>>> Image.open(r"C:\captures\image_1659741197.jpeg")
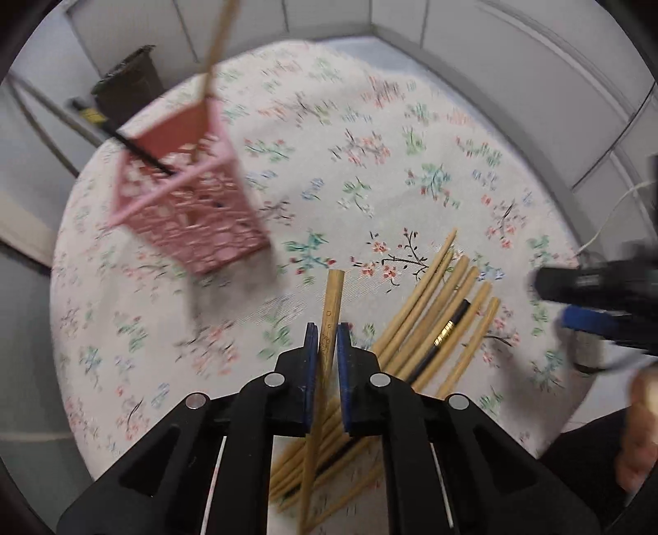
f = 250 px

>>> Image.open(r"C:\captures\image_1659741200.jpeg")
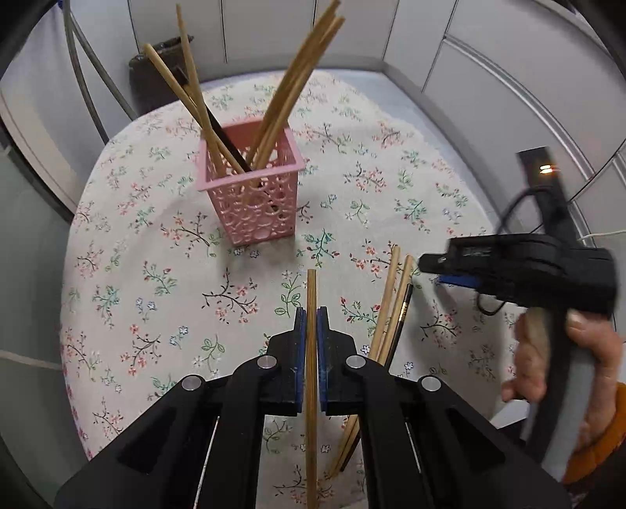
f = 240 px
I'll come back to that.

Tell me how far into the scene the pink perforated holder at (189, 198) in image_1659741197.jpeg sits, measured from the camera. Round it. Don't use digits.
eleven centimetres

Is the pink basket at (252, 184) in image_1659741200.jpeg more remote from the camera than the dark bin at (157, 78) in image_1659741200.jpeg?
no

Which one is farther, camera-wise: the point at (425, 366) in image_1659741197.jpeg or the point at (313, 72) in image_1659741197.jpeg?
the point at (313, 72) in image_1659741197.jpeg

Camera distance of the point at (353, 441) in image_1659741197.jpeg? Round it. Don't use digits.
thirteen centimetres

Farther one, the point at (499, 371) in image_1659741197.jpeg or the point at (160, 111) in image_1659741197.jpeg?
the point at (160, 111) in image_1659741197.jpeg

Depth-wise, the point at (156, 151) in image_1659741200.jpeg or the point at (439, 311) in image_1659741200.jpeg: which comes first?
the point at (439, 311) in image_1659741200.jpeg

